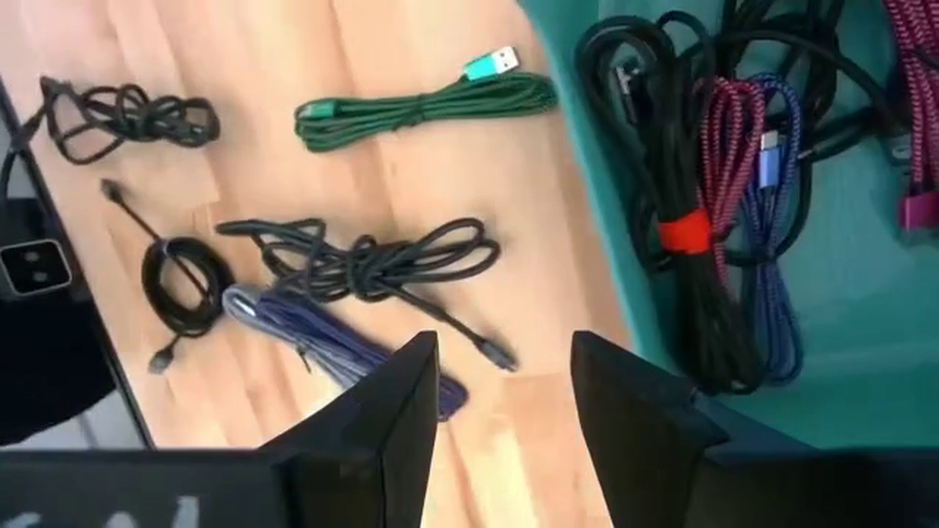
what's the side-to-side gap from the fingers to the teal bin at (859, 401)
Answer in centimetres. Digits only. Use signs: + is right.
18.6
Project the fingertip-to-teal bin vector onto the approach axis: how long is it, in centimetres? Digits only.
10.3
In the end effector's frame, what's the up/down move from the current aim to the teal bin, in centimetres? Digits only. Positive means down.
9.2
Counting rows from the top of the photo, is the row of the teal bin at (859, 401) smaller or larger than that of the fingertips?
larger
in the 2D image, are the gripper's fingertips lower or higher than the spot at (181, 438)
higher
